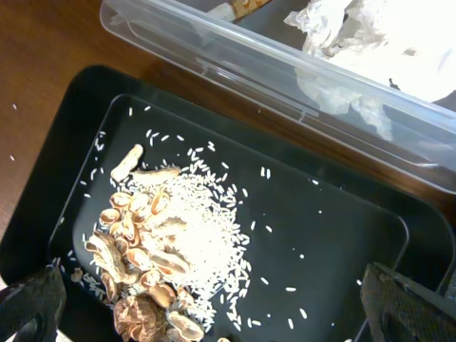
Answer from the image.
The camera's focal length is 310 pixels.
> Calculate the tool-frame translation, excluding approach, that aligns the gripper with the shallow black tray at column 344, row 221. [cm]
8.6 to the right / 4.7 down
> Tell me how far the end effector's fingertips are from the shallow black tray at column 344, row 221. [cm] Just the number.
13.9
